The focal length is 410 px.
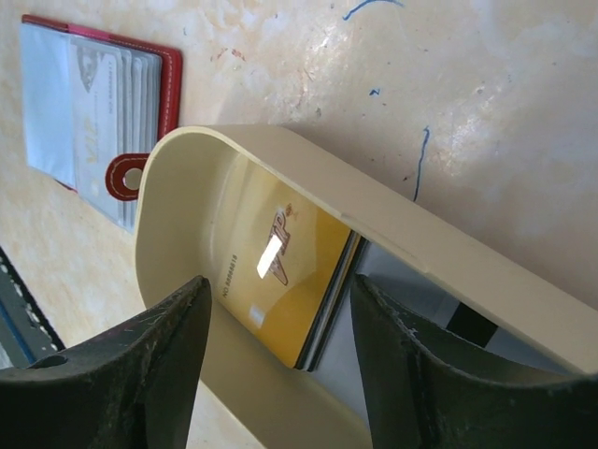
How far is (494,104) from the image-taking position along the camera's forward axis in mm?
118

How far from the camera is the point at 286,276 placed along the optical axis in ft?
0.55

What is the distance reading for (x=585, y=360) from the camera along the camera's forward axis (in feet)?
0.28

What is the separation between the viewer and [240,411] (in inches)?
6.18

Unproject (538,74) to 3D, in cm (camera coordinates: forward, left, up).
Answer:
(11.0, -6.5, 4.1)

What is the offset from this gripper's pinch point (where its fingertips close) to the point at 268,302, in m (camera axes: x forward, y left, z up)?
(0.027, 0.007, -0.012)

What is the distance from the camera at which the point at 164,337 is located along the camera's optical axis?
0.304ft

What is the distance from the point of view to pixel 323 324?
0.16 m

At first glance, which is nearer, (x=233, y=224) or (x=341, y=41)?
(x=341, y=41)

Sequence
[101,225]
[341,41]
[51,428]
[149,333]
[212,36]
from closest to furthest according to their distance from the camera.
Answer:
[51,428] < [149,333] < [341,41] < [212,36] < [101,225]

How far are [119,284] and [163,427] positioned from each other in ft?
0.68

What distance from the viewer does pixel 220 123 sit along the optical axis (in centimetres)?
18.4

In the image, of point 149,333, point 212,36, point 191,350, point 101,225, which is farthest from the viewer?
point 101,225

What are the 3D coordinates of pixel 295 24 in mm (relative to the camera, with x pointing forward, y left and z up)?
(150, 1, 74)

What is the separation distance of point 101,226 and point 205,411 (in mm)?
139

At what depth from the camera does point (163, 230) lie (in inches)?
6.77

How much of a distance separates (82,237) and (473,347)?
283 millimetres

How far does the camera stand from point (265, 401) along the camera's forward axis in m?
0.16

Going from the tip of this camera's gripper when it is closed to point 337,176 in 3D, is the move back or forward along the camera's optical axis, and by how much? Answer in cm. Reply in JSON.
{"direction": "back", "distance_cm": 2.2}

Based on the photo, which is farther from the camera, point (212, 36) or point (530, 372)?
point (212, 36)

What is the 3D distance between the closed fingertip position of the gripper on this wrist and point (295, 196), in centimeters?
3.3

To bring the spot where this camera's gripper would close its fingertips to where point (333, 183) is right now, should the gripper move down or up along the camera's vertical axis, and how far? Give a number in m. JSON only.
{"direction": "up", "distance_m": 0.034}

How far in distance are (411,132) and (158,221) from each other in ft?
0.35

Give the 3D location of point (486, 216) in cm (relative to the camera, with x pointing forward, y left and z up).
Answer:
(12.6, -5.8, 0.2)

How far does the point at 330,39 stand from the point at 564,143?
3.23 inches

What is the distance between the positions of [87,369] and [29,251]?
1.197ft
